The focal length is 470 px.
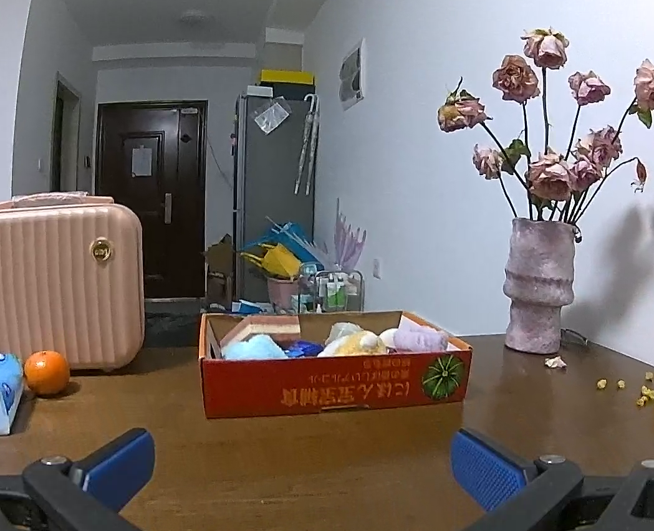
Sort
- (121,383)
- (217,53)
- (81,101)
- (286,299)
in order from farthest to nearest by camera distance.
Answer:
(217,53) > (81,101) > (286,299) > (121,383)

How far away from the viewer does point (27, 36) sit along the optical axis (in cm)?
225.0

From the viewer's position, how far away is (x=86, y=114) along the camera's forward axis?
4.04 m

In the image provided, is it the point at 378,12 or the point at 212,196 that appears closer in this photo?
the point at 378,12

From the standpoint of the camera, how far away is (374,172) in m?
2.24

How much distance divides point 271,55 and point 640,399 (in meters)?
3.93

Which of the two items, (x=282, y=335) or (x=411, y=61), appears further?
(x=411, y=61)

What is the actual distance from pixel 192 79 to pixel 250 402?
4.83 m

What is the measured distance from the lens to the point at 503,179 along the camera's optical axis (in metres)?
1.25

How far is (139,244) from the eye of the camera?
62.5cm

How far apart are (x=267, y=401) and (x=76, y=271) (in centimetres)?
31.6

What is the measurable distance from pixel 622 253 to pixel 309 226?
8.714 ft

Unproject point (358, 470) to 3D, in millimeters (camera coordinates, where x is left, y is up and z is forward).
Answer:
(-30, -187, 399)

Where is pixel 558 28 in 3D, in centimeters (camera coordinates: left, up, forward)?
(-57.3, 59.9, 94.6)

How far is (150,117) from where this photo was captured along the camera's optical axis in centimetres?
455.6

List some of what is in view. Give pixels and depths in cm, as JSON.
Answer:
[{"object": "red cardboard box", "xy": [335, 391], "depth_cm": 51.8}, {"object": "striped sponge", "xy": [268, 327], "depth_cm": 55.2}, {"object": "pink case", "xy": [43, 282], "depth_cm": 55.2}, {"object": "brown table", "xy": [307, 457], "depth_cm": 41.8}, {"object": "yellow plush", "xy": [357, 344], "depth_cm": 56.4}, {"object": "lilac towel roll", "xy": [423, 336], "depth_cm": 57.6}]

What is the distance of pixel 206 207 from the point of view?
4865 millimetres

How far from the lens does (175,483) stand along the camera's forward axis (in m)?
0.36
